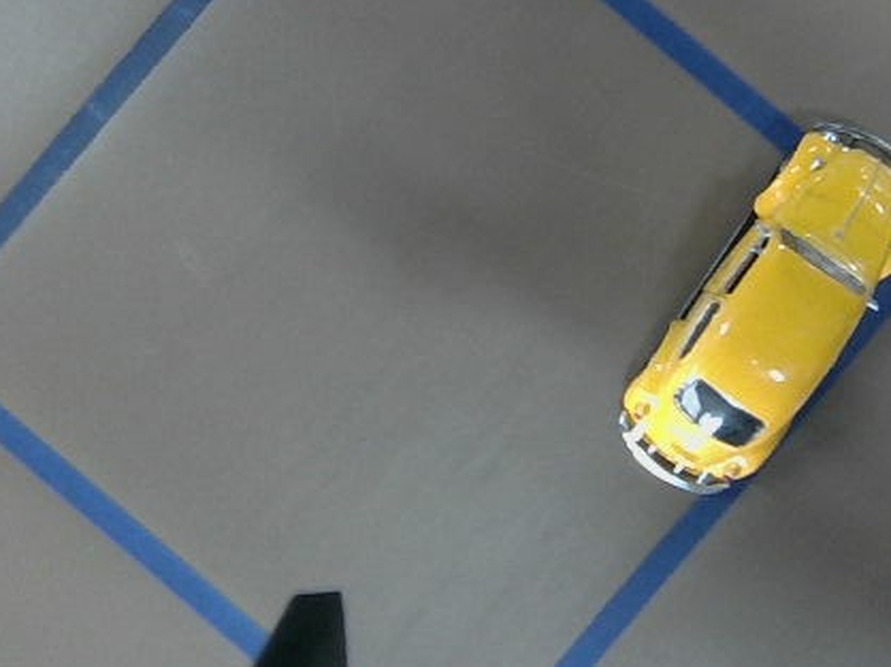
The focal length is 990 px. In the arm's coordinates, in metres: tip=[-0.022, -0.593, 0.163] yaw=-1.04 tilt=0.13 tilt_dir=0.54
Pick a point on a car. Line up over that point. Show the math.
Car: at (768, 322)
Where the gripper would land: (615, 440)
Gap right in the image ≈ 0.044 m
Gap up in the image ≈ 0.041 m
Image right, in the arm's axes = (cos(yaw), sin(yaw)) = (cos(-1.04), sin(-1.04)) = (0.506, -0.862)
Image up, in the arm's axes = (-sin(yaw), cos(yaw)) = (0.862, 0.506)
Move = gap right × image right + gap up × image up = 0.044 × (0.506, -0.862) + 0.041 × (0.862, 0.506) = (0.058, -0.017) m
Goal = tip + move = (-0.022, -0.593) + (0.058, -0.017) = (0.036, -0.610) m
Distance to move = √(0.058² + (-0.017)²) = 0.060 m
Already lined up (within 0.02 m)? 0.060 ≥ 0.02, so no
